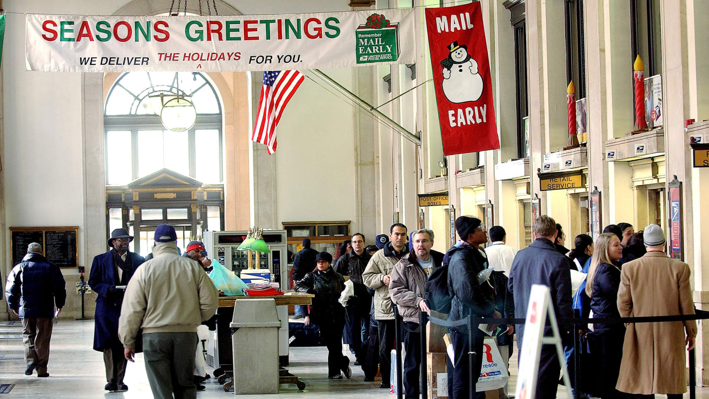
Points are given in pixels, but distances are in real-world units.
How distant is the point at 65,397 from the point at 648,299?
759 cm

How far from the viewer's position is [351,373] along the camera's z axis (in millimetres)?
20562

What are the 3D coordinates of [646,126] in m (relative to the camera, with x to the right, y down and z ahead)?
(3.40, -0.85, 19.67)

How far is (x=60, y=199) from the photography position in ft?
134

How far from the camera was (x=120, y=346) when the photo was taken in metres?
18.3

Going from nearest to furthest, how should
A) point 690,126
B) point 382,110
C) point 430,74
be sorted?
1. point 690,126
2. point 430,74
3. point 382,110

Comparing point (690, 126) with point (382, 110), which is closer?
point (690, 126)

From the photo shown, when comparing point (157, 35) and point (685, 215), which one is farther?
point (157, 35)

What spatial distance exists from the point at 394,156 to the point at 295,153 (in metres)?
3.40

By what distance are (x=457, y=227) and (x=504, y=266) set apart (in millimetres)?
5603

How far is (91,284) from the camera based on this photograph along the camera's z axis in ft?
59.6

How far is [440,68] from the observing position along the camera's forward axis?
21.7m

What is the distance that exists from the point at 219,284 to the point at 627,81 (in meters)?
5.64

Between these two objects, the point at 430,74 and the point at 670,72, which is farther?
the point at 430,74

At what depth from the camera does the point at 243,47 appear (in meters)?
22.1

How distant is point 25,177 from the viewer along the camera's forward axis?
40.6 m

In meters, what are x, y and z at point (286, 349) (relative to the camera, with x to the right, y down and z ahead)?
(-0.85, 1.86, 20.92)

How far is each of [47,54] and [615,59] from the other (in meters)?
7.22

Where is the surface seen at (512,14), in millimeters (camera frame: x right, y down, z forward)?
(2559, -2996, 27391)

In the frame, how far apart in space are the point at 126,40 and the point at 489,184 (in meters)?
8.20

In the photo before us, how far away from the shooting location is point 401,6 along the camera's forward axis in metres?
38.6

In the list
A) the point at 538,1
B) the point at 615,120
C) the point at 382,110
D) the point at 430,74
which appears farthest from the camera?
the point at 382,110

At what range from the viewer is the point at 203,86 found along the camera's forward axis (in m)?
58.3
